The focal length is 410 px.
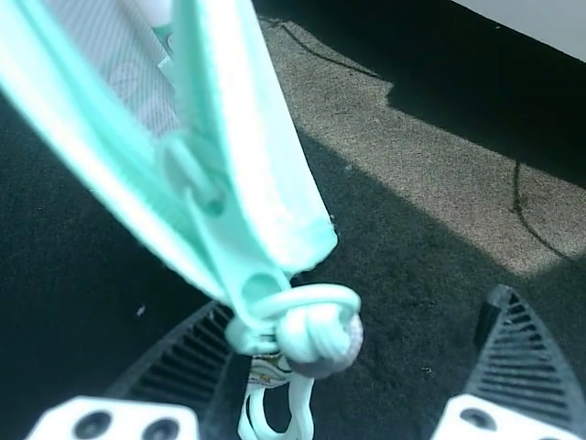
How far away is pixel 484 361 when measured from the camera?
91 mm

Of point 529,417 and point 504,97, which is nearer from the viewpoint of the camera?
point 529,417

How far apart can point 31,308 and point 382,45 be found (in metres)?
0.313

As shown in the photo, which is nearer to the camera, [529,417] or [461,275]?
[529,417]

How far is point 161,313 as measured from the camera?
0.251 meters

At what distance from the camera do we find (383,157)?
0.979 ft

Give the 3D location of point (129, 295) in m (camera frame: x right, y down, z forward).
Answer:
(-0.107, 0.046, 0.256)

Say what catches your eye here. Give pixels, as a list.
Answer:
- zip cord (310,333)

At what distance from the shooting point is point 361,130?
0.307m

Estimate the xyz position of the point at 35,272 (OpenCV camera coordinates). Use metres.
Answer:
(-0.169, 0.033, 0.262)

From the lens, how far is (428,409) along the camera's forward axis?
0.230 metres

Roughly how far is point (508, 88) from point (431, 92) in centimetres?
5.8

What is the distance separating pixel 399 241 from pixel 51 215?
0.765 feet

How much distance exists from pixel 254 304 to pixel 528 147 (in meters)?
0.270

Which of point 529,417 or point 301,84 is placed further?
point 301,84

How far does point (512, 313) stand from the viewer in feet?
0.346

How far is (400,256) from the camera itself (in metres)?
0.270

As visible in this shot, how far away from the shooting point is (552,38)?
0.309 m
